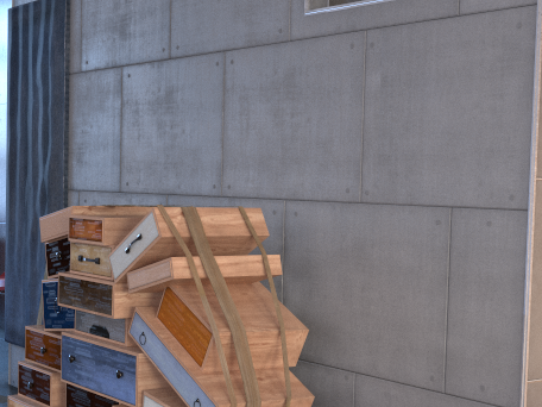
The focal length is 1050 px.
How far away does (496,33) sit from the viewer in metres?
3.73

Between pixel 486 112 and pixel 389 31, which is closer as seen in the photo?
pixel 486 112

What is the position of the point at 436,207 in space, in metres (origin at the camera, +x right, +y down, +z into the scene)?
(0.62, 0.02, 3.95)

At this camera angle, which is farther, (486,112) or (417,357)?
(417,357)

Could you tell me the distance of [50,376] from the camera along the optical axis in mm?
5034

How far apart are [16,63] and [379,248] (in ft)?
11.9

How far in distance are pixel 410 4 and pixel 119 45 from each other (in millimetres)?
2288

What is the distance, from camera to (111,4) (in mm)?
5979

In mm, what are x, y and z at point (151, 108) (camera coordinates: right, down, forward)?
(-633, -498, 5618)

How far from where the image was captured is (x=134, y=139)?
5.76m

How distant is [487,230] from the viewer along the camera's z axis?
12.3 ft

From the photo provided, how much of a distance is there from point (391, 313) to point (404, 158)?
0.61m

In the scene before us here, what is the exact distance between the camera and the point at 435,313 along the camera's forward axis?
12.9 feet

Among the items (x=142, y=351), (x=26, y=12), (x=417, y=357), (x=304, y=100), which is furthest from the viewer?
(x=26, y=12)

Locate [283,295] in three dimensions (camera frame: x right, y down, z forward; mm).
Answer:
(56, 413, 4689)

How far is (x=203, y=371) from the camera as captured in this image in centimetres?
398

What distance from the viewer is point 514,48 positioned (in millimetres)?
3664

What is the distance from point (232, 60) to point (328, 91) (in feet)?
2.41

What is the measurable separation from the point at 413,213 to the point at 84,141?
9.06 feet

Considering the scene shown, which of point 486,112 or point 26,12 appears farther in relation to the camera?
point 26,12

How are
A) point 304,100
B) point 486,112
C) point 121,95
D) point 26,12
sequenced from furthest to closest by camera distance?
point 26,12
point 121,95
point 304,100
point 486,112

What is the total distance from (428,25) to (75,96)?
2.92m

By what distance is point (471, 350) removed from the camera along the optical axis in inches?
149
